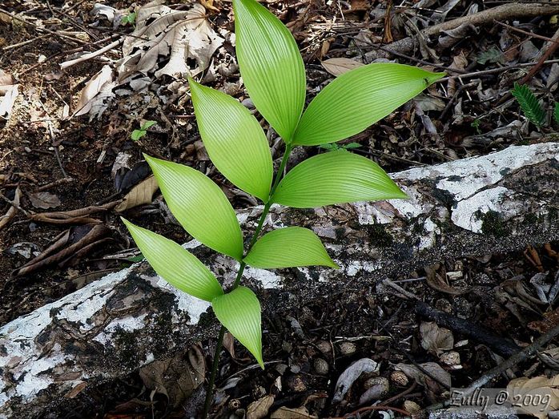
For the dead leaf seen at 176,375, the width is 3.4cm.
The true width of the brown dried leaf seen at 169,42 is 9.8cm.
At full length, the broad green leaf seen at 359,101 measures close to 9.4cm.
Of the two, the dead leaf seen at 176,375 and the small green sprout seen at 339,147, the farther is the small green sprout.
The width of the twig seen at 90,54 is 0.7cm.
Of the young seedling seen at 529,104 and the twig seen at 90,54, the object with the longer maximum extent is the twig.
